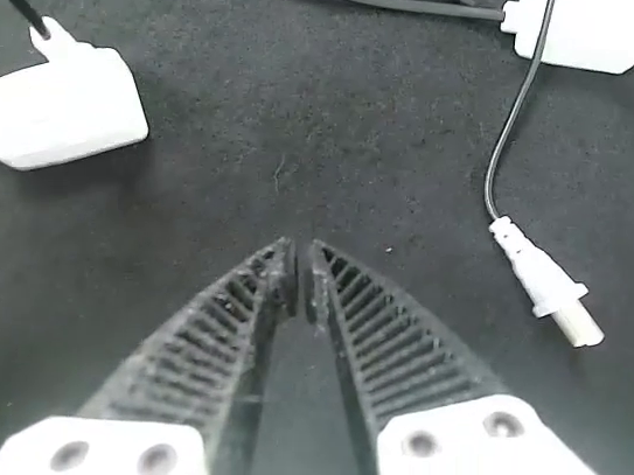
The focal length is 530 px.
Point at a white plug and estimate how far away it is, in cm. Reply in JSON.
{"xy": [556, 297], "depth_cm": 18.7}
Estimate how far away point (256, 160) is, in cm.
20.3
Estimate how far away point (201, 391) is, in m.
0.085
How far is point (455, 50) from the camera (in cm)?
22.1
